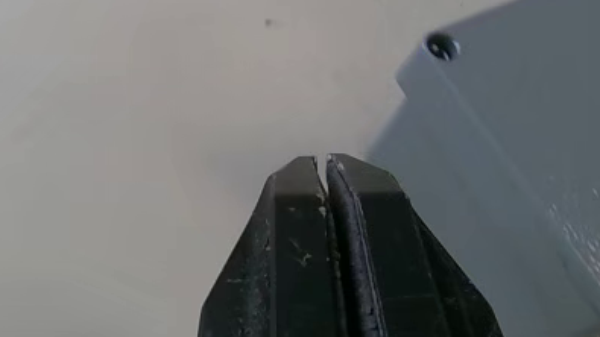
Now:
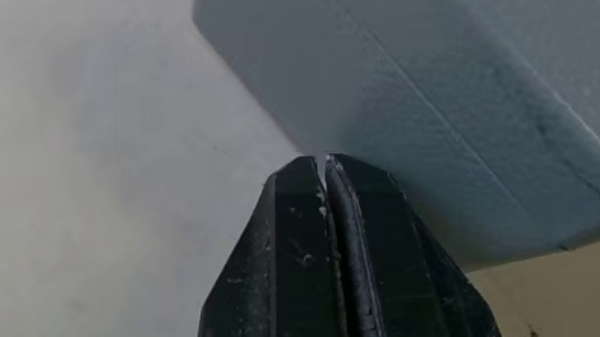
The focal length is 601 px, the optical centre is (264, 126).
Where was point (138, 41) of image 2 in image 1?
hidden
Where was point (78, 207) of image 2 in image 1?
hidden
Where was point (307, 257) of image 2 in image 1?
on the gripper
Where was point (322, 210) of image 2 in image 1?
on the gripper
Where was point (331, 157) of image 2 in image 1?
on the gripper
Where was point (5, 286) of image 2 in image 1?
out of view
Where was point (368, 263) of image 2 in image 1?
on the gripper
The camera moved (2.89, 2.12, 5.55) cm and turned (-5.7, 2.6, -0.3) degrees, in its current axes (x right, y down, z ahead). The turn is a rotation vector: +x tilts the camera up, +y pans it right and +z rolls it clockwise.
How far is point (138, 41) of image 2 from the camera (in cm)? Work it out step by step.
Same point in image 1: hidden, so can't triangulate
Estimated depth ≈ 11.3 cm
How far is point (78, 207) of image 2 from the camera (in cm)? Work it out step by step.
Same point in image 1: hidden, so can't triangulate
Estimated depth ≈ 10.1 cm
